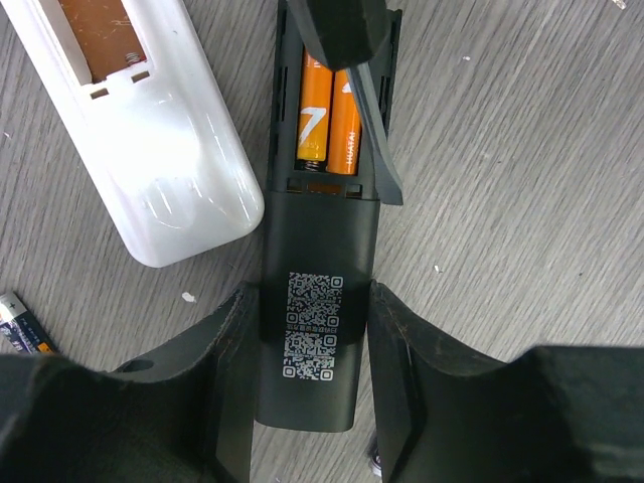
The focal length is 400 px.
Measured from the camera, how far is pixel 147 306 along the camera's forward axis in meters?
0.15

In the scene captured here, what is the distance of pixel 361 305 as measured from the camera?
13.9cm

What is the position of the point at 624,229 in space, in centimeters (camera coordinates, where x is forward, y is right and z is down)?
(15.3, 11.8, -0.5)

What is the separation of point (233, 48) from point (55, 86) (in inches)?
2.19

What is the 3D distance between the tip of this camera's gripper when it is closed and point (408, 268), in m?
0.04

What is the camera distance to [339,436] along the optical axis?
0.554 feet

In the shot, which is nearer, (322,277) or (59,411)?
(59,411)

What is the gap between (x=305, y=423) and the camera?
14.5 centimetres

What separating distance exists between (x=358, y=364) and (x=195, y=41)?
0.395 feet

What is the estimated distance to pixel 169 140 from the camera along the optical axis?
12.0 centimetres

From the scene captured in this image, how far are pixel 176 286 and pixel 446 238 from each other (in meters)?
0.10

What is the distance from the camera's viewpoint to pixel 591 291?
0.16m

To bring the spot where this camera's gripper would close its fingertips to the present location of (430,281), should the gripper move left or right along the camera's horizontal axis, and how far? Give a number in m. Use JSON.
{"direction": "right", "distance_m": 0.045}

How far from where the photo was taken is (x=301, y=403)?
0.14 m

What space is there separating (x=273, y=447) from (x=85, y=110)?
14.6 cm

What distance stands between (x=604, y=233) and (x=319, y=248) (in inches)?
4.45

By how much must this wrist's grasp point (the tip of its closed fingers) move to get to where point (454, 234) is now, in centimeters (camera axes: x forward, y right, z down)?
(0.1, 5.3, -2.2)

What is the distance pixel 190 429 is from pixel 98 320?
0.11m

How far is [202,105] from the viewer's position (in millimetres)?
119

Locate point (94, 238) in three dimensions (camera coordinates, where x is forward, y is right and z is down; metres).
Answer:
(0.145, -0.085, -0.002)

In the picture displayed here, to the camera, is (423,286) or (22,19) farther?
(423,286)

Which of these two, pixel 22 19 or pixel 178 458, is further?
pixel 22 19

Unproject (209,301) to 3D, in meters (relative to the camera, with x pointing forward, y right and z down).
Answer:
(0.153, -0.044, 0.022)

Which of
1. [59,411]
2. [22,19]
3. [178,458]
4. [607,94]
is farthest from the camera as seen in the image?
[607,94]

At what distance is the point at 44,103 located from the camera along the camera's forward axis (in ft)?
0.44

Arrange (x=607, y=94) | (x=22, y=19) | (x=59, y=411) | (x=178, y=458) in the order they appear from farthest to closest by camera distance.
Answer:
(x=607, y=94)
(x=22, y=19)
(x=178, y=458)
(x=59, y=411)

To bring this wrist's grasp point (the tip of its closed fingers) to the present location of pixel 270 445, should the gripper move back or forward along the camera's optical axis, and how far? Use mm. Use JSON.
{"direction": "forward", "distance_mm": 19}
